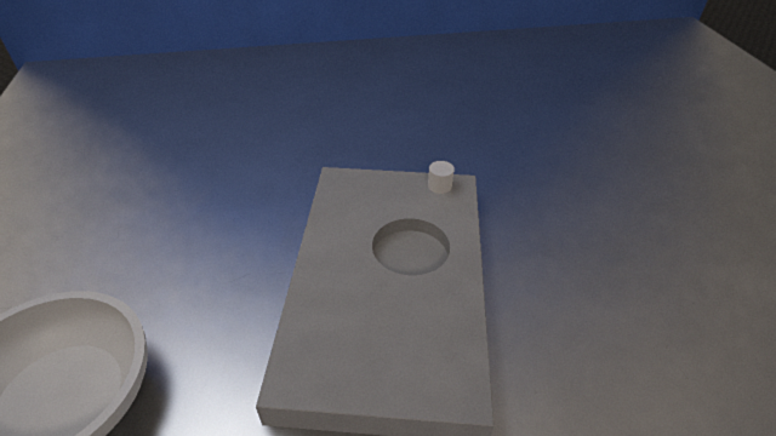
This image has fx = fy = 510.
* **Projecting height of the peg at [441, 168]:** 1.7 cm
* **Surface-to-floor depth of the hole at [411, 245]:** 1.2 cm
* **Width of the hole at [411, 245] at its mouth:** 5.3 cm
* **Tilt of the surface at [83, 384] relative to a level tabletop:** 0 degrees
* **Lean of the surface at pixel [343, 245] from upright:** 90 degrees
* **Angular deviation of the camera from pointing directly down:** 46 degrees
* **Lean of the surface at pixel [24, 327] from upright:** 24 degrees
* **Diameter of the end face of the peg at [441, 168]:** 1.8 cm
